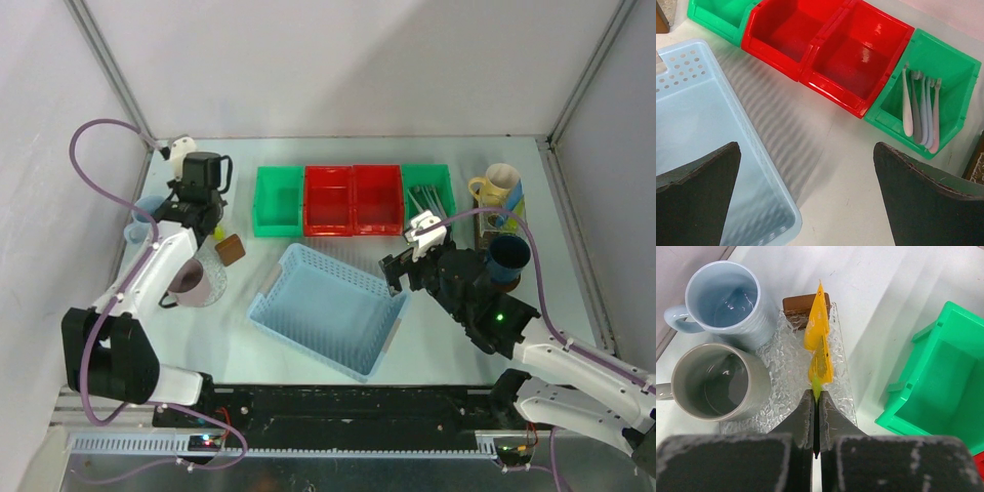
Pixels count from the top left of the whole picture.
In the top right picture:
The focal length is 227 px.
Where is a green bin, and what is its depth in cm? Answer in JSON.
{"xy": [945, 72], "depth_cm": 40.5}
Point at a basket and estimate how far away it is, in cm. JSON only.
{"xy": [687, 119], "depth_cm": 35.4}
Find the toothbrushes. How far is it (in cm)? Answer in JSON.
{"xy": [921, 106], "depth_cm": 36.6}
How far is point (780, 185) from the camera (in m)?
0.256
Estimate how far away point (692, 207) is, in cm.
8.9
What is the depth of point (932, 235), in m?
0.079
